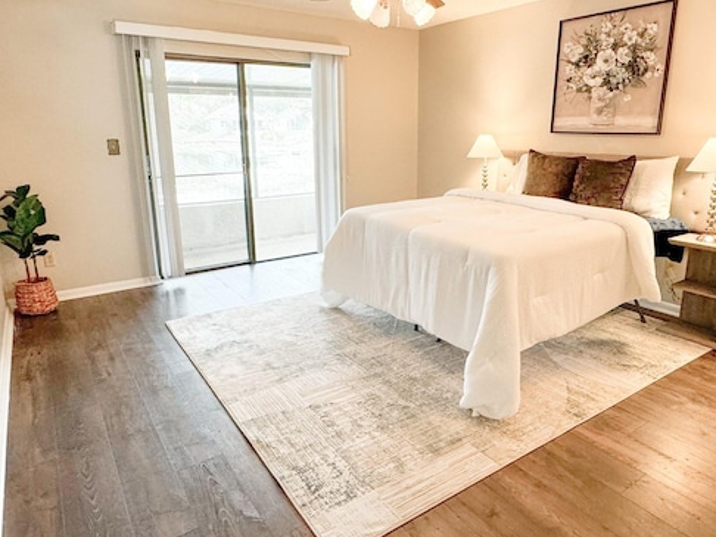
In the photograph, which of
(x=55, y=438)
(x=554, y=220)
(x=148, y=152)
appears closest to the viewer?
(x=55, y=438)

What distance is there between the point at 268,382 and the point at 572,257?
1.74 metres

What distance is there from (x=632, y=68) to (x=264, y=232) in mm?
3688

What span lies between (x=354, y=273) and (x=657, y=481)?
6.66 feet

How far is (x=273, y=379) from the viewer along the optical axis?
2667mm

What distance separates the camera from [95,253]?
404 cm

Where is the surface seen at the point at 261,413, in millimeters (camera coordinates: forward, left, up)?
(2374, 456, -688)

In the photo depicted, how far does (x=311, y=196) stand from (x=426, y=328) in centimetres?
299

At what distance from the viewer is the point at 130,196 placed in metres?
4.08

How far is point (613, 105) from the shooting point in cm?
348

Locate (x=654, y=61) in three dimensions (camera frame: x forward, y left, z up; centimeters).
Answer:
(317, -211, 147)

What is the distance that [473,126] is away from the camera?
477 centimetres

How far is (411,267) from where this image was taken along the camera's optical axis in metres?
2.72

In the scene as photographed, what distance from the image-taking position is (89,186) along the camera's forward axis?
389 centimetres

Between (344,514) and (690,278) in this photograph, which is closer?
(344,514)

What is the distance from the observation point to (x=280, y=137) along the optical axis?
16.0 feet

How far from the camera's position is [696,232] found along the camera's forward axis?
123 inches

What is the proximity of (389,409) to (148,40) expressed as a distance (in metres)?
3.43

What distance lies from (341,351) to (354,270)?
0.60 m

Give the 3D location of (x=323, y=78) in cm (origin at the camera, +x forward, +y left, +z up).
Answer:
(471, 34, 192)

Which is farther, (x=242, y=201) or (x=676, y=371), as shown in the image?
(x=242, y=201)

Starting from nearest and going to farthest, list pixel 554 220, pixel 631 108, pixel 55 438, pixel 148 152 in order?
pixel 55 438, pixel 554 220, pixel 631 108, pixel 148 152

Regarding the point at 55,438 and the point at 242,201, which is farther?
the point at 242,201
